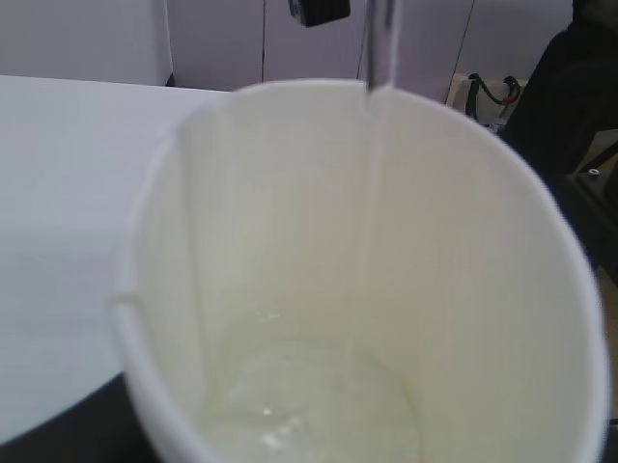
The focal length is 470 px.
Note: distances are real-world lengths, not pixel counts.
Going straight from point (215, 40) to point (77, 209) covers 194.8 centimeters.
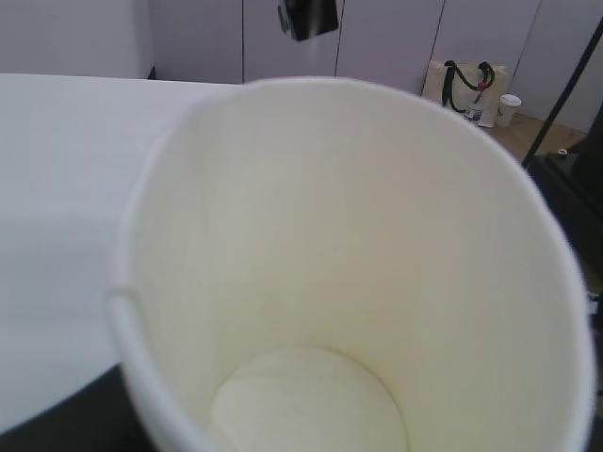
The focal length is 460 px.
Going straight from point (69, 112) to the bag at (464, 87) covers 235.6 centimeters.
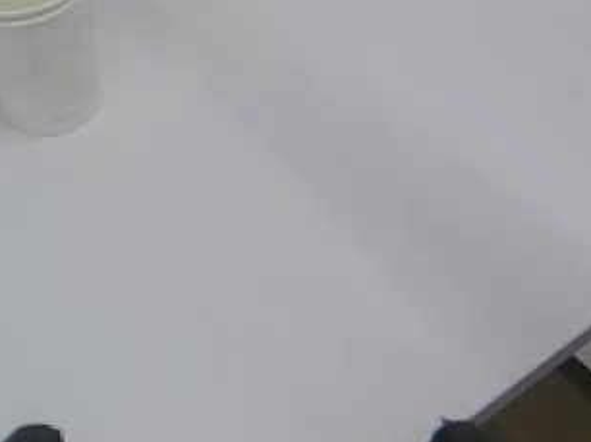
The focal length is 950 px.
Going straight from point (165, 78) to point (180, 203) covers 9.1 centimeters.
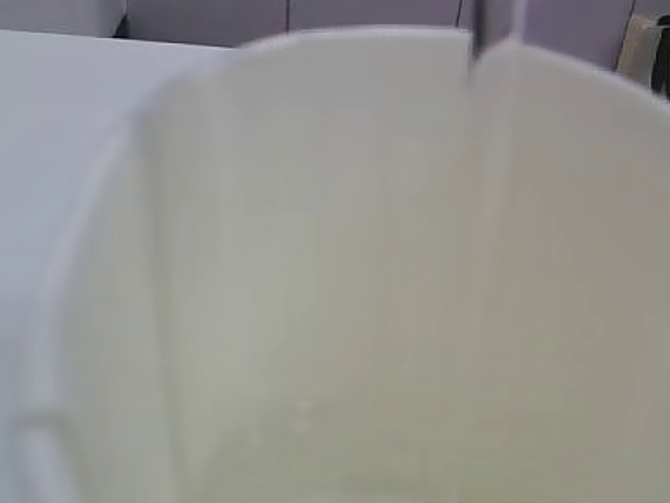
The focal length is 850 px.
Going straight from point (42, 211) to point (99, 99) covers 9.8 centimeters.
